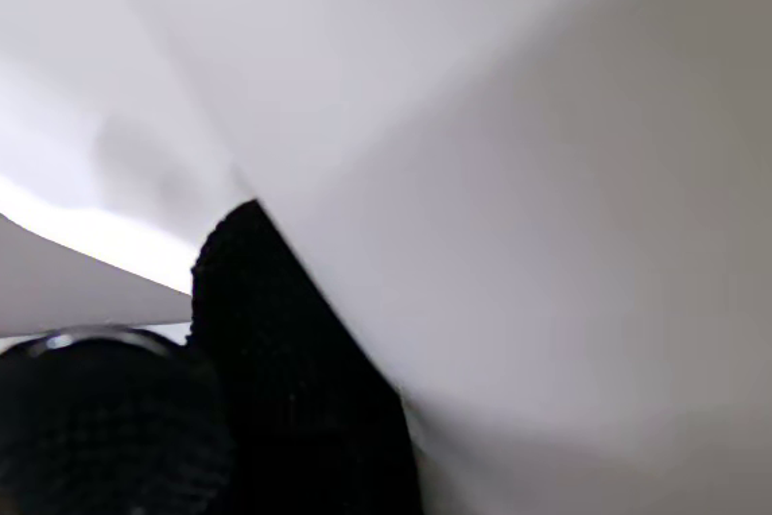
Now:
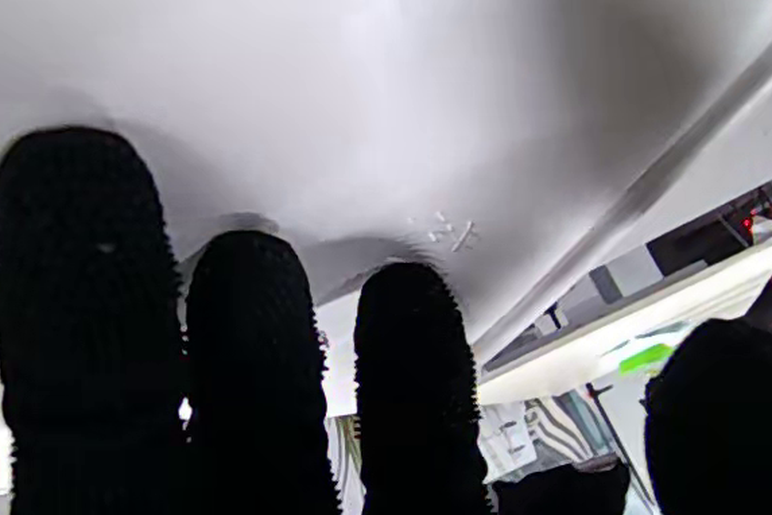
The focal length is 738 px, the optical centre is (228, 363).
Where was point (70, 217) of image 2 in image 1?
moved
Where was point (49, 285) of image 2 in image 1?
moved
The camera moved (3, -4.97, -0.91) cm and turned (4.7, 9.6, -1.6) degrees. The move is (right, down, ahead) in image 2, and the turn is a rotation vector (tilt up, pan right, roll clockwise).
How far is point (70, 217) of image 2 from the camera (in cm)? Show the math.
In image 1: it moved, so can't triangulate
Depth ≈ 7.5 cm
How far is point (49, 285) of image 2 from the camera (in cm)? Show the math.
In image 1: it moved, so can't triangulate
Depth ≈ 7.4 cm
